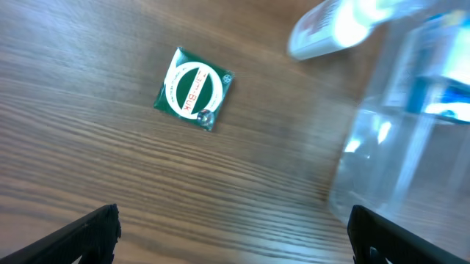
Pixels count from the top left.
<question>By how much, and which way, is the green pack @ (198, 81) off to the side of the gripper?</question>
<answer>Around 3.6 centimetres left.</answer>
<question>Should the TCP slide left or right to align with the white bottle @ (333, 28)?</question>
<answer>Hmm, right.</answer>
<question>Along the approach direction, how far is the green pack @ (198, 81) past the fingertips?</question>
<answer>Close to 16.0 centimetres.</answer>
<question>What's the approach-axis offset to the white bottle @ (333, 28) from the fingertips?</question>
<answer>Something like 13.8 centimetres.</answer>
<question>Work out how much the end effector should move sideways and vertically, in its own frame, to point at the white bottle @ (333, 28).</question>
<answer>It's 7.9 centimetres right and 6.4 centimetres up.</answer>
